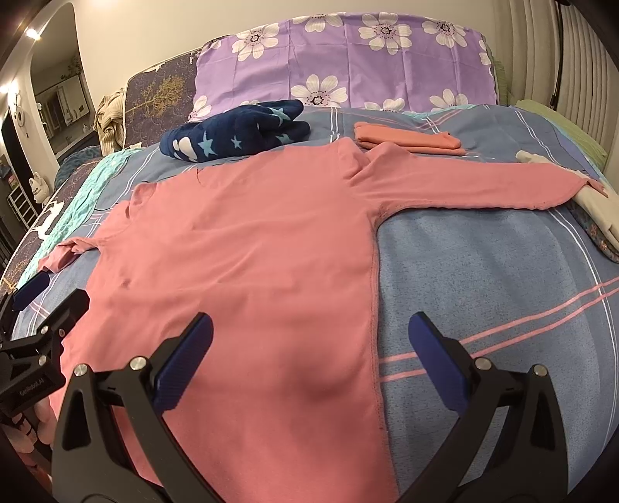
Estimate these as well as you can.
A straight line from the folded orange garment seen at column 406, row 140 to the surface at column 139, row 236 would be 44.0 cm long.
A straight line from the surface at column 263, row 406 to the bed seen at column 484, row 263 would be 21.4 cm long.
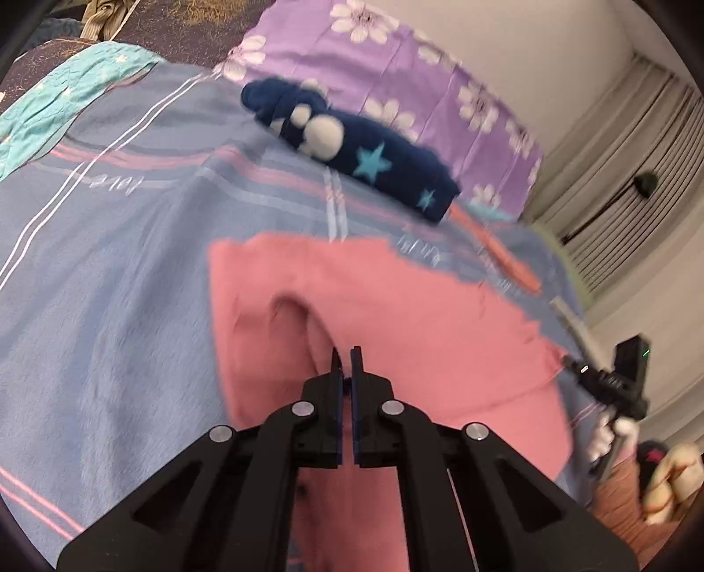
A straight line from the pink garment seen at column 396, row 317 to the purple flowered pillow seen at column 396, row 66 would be 95.2 cm long.
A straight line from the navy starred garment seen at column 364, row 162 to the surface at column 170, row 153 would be 25.3 cm long.
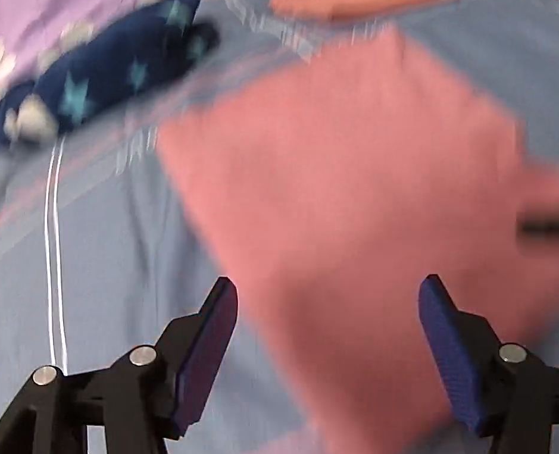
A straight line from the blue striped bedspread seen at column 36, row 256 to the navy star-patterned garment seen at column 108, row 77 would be 20.1 cm long.
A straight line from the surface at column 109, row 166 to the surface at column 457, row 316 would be 31.0 cm long.
